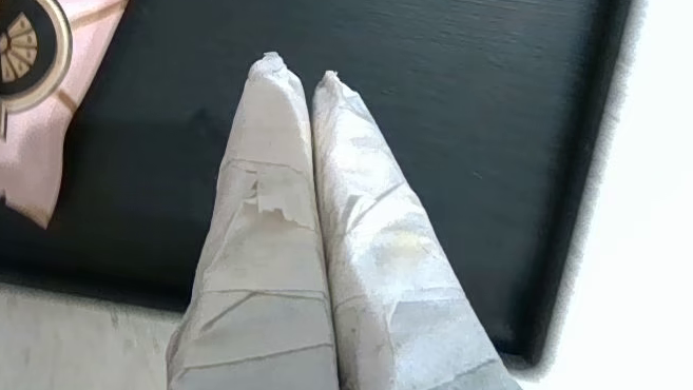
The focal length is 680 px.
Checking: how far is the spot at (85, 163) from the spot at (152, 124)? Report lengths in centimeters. 2.2 centimetres
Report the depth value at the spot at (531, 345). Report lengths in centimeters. 20.2 centimetres
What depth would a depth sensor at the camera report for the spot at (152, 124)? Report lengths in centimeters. 18.1 centimetres
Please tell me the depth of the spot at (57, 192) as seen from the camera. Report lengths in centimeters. 18.1 centimetres
